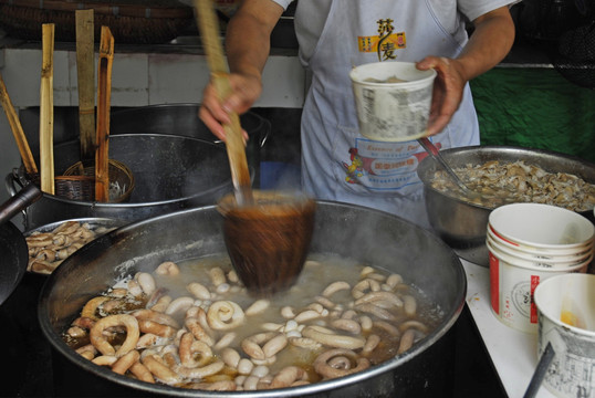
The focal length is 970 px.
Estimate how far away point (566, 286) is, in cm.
136.8
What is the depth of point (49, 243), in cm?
172.8
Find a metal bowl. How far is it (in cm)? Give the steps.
Position in the image: (89, 221)
Opposite edges: (25, 238), (123, 220)
Apparent size = √((123 − 25)² + (238 − 220)²) = 100 px
Physical size ≈ 18.0 cm
Depth = focal length × physical size ÷ apparent size = 970 × 18.0 ÷ 100 = 174.6 cm
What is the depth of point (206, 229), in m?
1.713
